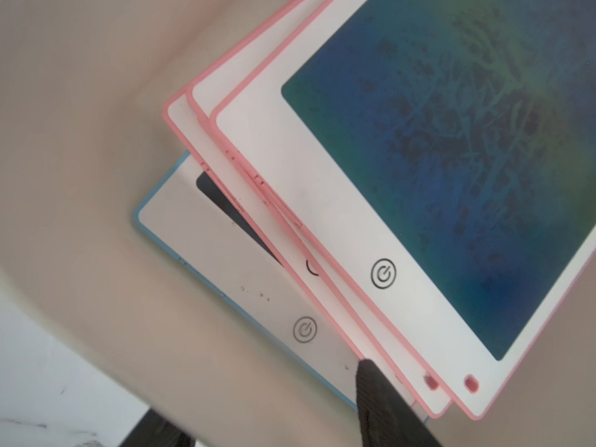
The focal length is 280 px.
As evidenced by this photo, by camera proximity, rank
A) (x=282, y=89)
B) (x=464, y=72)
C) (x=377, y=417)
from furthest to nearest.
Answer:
(x=464, y=72) > (x=282, y=89) > (x=377, y=417)

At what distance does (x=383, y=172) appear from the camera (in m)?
0.13

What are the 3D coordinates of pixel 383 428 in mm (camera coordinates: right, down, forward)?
(22, 50, 76)

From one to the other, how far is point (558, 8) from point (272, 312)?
0.21 metres

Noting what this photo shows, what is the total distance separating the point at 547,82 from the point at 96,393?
10.49 inches

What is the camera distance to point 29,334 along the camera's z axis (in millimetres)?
121

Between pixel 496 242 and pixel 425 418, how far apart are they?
10.8 centimetres

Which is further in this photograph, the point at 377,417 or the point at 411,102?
the point at 411,102

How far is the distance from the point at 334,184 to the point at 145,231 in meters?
0.09

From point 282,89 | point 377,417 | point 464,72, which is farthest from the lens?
point 464,72

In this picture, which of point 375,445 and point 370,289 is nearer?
point 375,445

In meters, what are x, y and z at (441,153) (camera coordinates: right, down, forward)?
(0.066, -0.031, 0.134)

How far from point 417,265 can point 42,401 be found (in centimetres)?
18.2

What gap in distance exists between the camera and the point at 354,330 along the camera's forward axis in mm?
143

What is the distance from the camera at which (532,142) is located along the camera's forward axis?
15.0 cm

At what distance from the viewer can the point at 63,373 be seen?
126 millimetres

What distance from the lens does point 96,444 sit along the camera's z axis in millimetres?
132

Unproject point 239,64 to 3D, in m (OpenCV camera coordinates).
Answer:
(-0.023, -0.058, 0.108)

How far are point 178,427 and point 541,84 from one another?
0.21 meters

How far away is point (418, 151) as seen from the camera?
0.13 meters

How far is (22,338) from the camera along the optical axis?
120 millimetres

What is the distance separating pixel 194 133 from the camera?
0.392 feet

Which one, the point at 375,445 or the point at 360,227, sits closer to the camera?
the point at 375,445
